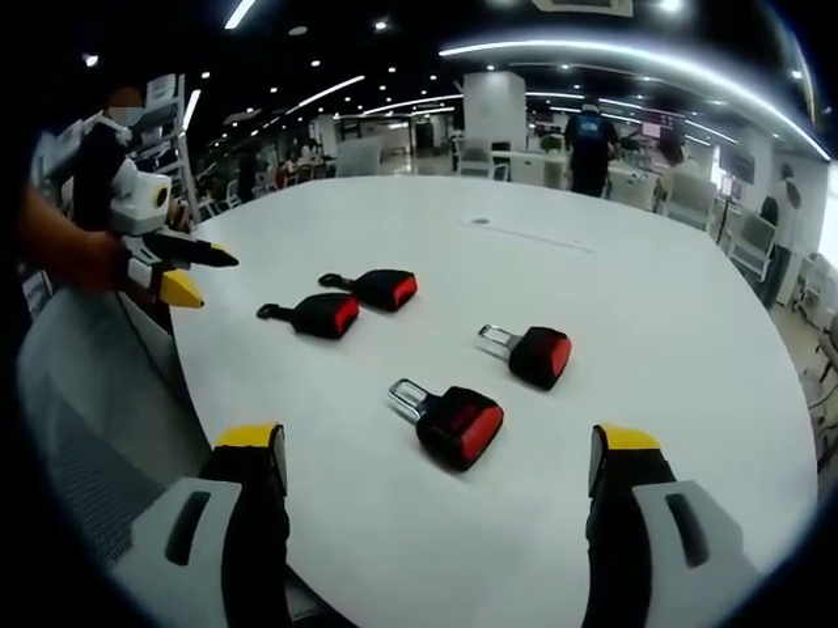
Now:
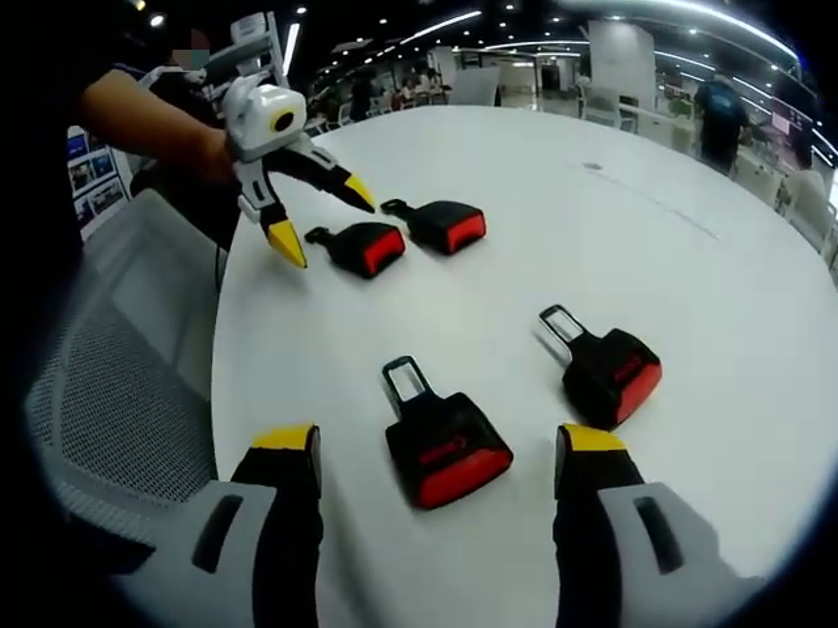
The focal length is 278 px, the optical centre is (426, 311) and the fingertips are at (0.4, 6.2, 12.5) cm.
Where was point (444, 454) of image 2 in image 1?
[466, 418]
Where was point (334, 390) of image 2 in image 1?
[348, 421]
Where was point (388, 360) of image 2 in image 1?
[389, 385]
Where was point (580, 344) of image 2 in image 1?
[512, 343]
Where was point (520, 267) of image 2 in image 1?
[450, 308]
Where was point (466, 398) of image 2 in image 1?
[458, 388]
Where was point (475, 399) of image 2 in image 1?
[464, 386]
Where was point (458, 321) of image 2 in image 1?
[421, 352]
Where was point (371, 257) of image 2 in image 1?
[339, 320]
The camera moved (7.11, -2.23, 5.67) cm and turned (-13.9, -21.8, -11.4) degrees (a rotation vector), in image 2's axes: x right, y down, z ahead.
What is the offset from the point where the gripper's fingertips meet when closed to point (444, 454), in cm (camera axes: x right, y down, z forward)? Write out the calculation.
Same point in image 1: (466, 418)
Lens distortion: small
Without the rotation = (466, 418) rotated by (13.9, 21.8, 11.4) degrees = (561, 371)
Parallax in x = 561 - 444 = 117 px
Pixels from centre = 561 - 426 = 135 px
Depth = (focal length × move right - pixels from centre × move ahead) / parallax = (278 × 7.11 - 135 × 5.67) / 117 = (1976.58 - 765.45) / 117 = 1211.13 / 117 = 10.4 cm
Right of the camera ≈ 0.7 cm
Down from the camera ≈ 5.9 cm
From the fingertips = (right, down, depth) - fingertips = (0.7, 5.9, 10.4) - (0.4, 6.2, 12.5) = (0.3, -0.3, -2.1) cm
Would closing now pinch that exact spot? yes
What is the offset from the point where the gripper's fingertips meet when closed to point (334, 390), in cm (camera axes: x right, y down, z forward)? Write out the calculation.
Same point in image 1: (348, 421)
Lens distortion: small
Without the rotation = (348, 421) rotated by (13.9, 21.8, 11.4) degrees = (445, 340)
Parallax in x = 445 - 334 = 111 px
Pixels from centre = 445 - 426 = 19 px
Depth = (focal length × move right - pixels from centre × move ahead) / parallax = (278 × 7.11 - 19 × 5.67) / 111 = (1976.58 - 107.73) / 111 = 1868.85 / 111 = 16.8 cm
Right of the camera ≈ -6.0 cm
Down from the camera ≈ 5.2 cm
From the fingertips = (right, down, depth) - fingertips = (-6.0, 5.2, 16.8) - (0.4, 6.2, 12.5) = (-6.4, -1.0, 4.3) cm
Would closing now pinch that exact spot? no
